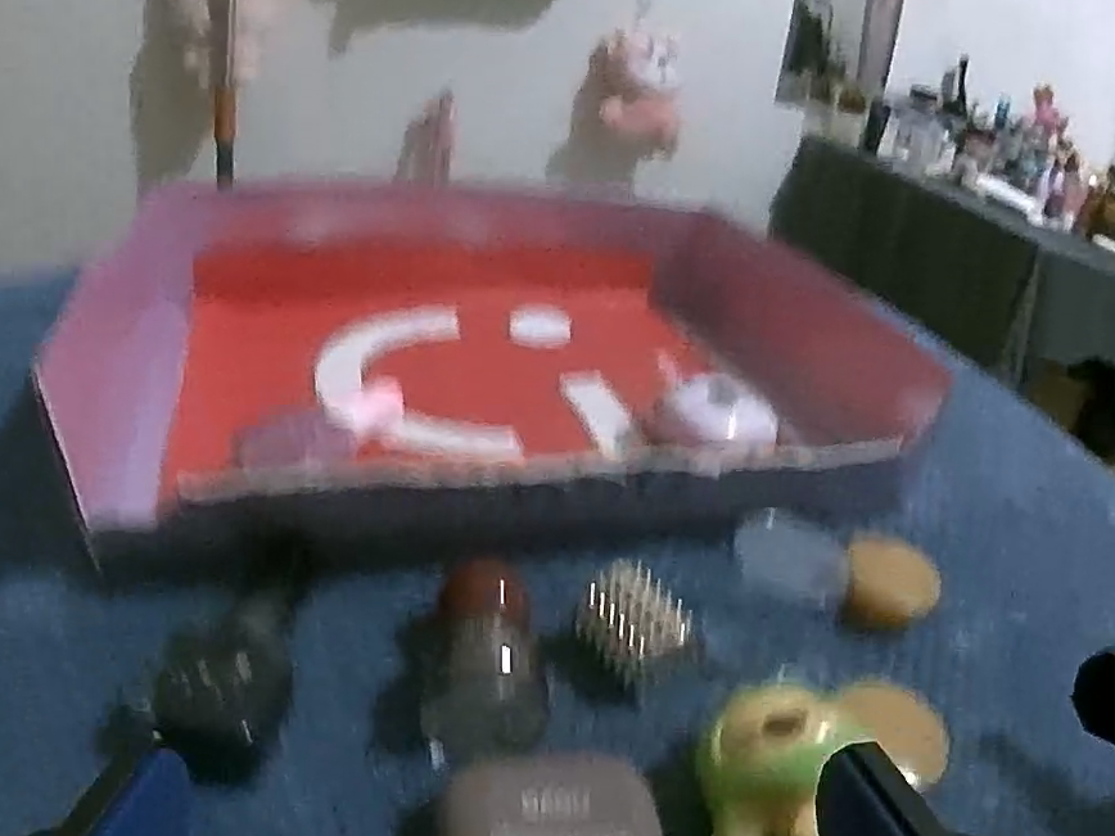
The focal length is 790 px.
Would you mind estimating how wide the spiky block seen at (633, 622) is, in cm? 3cm
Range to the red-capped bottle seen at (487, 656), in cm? 18cm
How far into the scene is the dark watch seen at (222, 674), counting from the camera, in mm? 175mm
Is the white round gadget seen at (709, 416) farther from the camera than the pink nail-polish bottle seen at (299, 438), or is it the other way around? the white round gadget
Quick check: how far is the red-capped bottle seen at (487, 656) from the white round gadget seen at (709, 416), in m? 0.16m
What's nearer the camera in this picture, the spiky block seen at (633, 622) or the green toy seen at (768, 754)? the green toy
